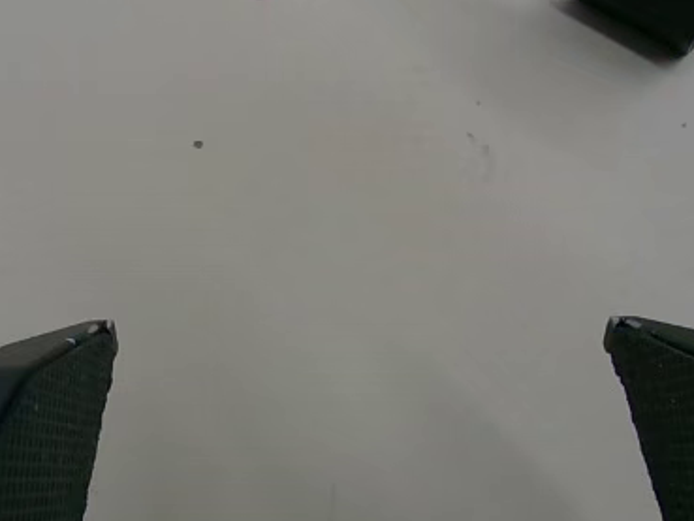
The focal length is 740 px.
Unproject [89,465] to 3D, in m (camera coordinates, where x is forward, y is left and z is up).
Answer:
(0.091, 0.033, -0.026)

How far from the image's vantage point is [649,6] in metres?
0.270

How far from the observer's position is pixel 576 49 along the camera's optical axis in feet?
0.890

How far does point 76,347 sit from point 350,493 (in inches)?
2.79

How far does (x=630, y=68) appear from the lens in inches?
10.65

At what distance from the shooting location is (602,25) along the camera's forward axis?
0.284m

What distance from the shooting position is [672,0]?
10.46 inches

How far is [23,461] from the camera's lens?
6.9 centimetres

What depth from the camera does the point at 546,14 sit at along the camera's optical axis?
282 mm

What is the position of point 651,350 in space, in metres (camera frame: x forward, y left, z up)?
(0.094, -0.038, -0.011)

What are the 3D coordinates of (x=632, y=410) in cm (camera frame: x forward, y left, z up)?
(10.1, -3.8, -2.0)

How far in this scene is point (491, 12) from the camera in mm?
277

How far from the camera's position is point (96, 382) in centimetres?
9.5
